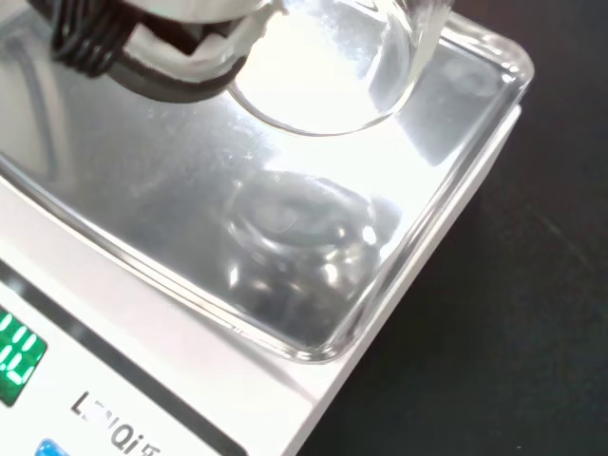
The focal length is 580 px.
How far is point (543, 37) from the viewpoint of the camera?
0.338m

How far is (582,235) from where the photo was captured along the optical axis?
0.276 m

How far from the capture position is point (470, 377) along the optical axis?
24.0 centimetres

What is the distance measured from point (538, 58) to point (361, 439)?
0.233 meters

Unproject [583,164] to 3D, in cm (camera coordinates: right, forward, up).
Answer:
(14.0, 29.6, 3.2)

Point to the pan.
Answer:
(162,203)

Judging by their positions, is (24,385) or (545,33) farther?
(545,33)

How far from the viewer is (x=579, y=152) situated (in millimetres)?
300

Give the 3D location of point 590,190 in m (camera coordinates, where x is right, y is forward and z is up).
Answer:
(0.140, 0.289, 0.019)

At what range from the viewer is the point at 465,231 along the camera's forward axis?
10.74 inches

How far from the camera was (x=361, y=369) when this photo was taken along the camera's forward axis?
23.8 cm

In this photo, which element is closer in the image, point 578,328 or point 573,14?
point 578,328

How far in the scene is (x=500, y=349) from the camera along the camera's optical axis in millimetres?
246

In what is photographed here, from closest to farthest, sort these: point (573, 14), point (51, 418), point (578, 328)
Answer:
point (51, 418) → point (578, 328) → point (573, 14)

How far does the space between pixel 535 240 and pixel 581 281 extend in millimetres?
27

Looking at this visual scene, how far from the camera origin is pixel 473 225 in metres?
0.275
